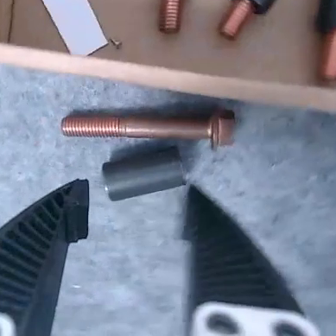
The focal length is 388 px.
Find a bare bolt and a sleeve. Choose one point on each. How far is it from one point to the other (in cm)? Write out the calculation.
Bare bolt: at (143, 128), depth ≈ 16.8 cm
Sleeve: at (143, 172), depth ≈ 16.4 cm
Difference across the image ≈ 1.9 cm
Depth difference = 16.8 - 16.4 = 0.4 cm
Straight-line distance = √(difference across the image² + depth difference²) = √(1.9² + 0.4²) = 1.9 cm
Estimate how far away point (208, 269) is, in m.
0.09
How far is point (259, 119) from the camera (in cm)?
17.2
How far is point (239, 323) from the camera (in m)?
0.07
